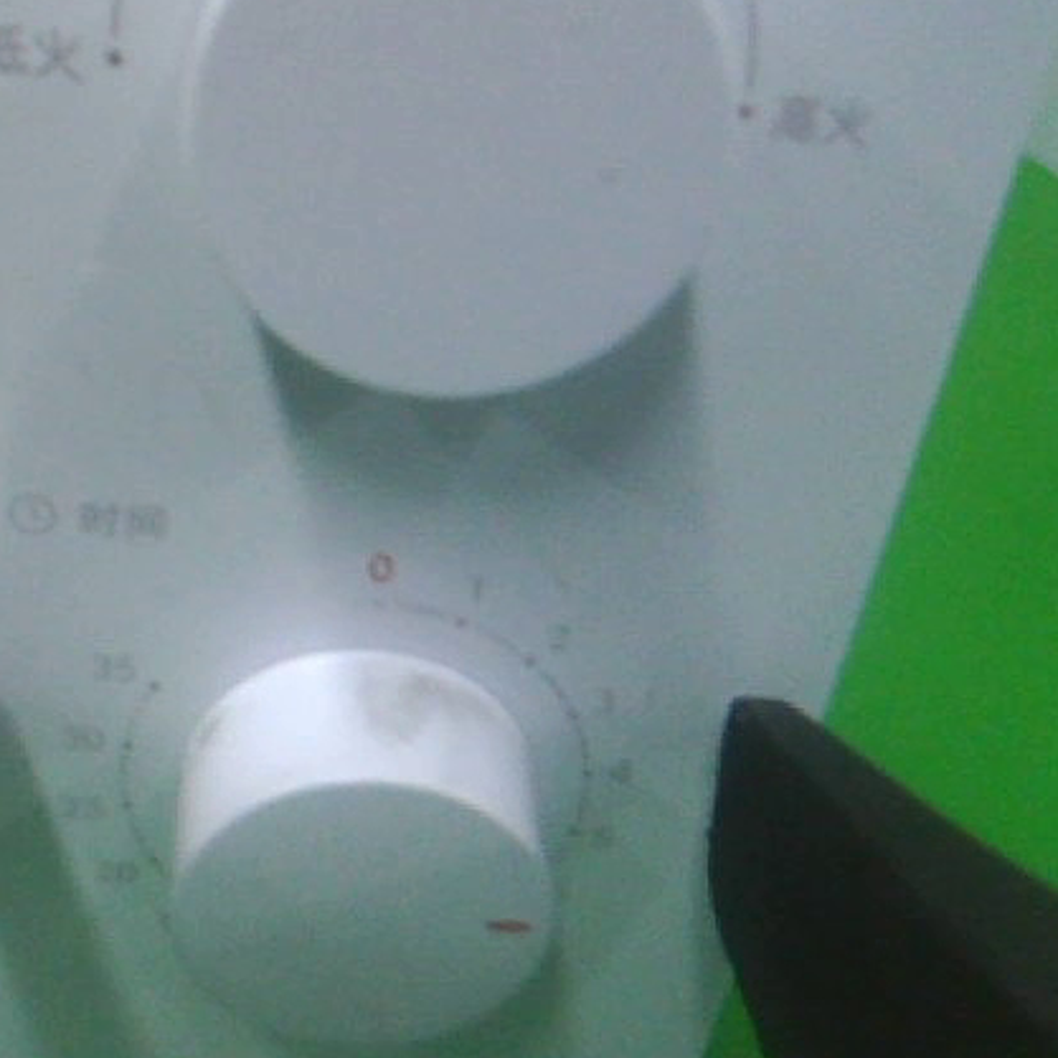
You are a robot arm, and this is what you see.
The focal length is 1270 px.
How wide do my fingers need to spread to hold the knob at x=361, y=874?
3.3 cm
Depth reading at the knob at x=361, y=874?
11.4 cm
